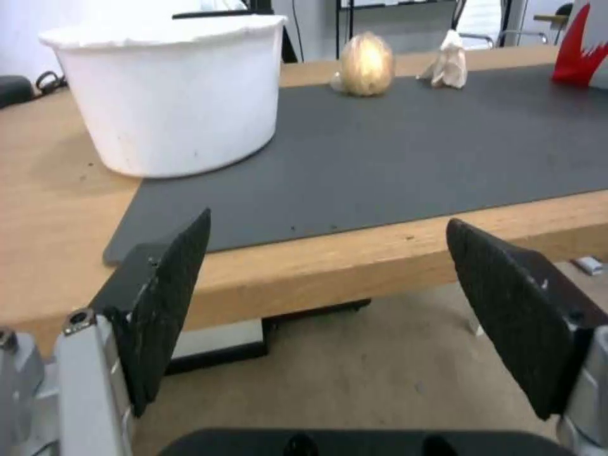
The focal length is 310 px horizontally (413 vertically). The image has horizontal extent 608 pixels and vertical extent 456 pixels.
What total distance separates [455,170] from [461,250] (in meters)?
0.197

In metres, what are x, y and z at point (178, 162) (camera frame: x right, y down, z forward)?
(-0.113, -0.046, 0.278)

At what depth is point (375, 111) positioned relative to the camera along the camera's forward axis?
16.89 inches

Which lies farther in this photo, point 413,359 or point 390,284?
point 413,359

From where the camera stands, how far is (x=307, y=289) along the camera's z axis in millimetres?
203

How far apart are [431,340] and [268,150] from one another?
106.7 cm

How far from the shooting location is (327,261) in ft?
0.675

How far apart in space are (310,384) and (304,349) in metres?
0.119

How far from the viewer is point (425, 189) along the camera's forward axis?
0.858 feet

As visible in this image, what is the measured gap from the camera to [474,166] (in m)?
0.291

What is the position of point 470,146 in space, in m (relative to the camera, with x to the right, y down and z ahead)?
(0.178, -0.067, 0.327)

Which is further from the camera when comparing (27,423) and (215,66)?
(215,66)

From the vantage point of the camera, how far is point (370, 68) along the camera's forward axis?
45.7cm

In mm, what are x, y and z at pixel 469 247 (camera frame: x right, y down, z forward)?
(60, 5, 110)

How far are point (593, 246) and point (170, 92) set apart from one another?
335 millimetres

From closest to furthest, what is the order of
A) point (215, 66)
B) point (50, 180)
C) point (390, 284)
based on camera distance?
1. point (390, 284)
2. point (215, 66)
3. point (50, 180)

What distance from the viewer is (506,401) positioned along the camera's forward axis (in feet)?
3.318

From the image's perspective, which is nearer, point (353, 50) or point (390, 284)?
point (390, 284)

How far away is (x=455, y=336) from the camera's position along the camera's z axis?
3.919 feet

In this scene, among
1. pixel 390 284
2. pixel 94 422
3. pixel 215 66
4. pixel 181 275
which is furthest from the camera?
pixel 215 66

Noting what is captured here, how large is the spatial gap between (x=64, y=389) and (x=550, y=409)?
0.115 m

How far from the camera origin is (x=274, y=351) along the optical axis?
1.171m

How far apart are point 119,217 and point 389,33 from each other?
10.769 ft
